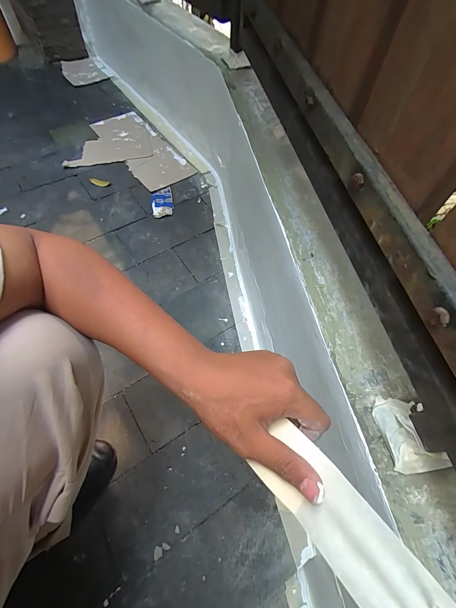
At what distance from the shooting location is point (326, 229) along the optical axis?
0.491 m

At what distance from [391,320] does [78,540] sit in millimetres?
626

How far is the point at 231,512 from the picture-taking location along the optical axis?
545 mm

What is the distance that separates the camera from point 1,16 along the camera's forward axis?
3.675 feet

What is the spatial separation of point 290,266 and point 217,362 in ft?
0.847

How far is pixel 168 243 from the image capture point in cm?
85.5

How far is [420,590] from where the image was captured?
6.37 inches

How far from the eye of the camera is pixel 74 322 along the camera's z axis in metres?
0.295

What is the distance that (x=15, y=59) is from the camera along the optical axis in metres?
1.121

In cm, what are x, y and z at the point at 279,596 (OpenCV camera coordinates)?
(10.4, 59.0, 58.3)

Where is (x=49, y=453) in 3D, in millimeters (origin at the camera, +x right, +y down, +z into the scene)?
(-163, 137, 265)

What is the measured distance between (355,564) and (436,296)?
0.204 m

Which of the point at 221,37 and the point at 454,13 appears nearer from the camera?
the point at 454,13

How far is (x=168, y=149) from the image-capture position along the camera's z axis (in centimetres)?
104.2

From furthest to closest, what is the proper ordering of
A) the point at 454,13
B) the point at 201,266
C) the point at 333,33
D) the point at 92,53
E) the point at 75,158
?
1. the point at 92,53
2. the point at 75,158
3. the point at 201,266
4. the point at 333,33
5. the point at 454,13

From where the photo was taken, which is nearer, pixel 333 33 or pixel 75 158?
pixel 333 33

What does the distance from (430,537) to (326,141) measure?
45.5 centimetres

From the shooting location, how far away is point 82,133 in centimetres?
100.2

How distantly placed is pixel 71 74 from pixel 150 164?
589 millimetres

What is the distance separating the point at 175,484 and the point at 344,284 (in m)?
0.487

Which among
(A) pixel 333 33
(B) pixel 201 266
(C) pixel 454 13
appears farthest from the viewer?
(B) pixel 201 266

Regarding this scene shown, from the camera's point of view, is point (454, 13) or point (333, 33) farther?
point (333, 33)

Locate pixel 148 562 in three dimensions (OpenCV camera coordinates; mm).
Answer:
(-138, 450, 503)
